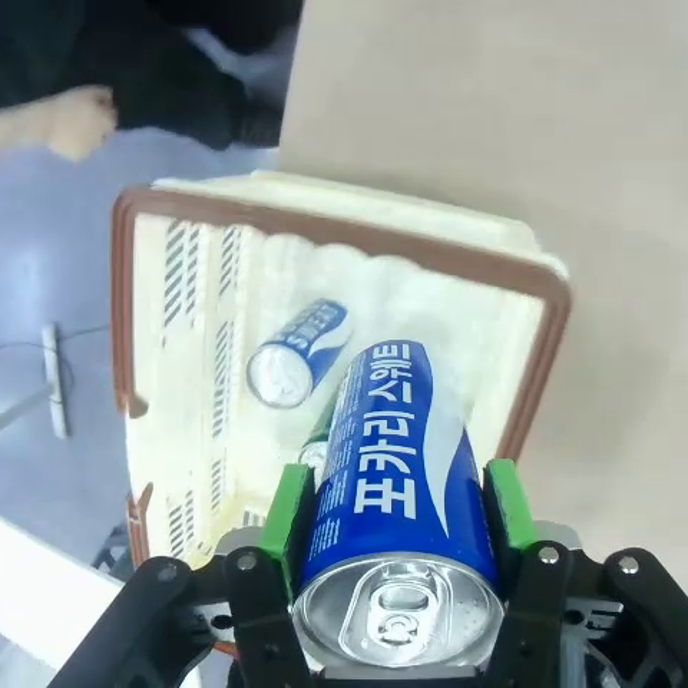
Prompt: I'm curious how wide the can @ [290, 364] is.
Options: 0.066 m | 0.046 m
Response: 0.046 m

Prompt: Give me the depth of the can @ [290, 364].
Options: 0.241 m | 0.359 m
Response: 0.359 m

Prompt: Quick one: depth of the basket?
Options: 0.724 m | 0.398 m
Response: 0.398 m

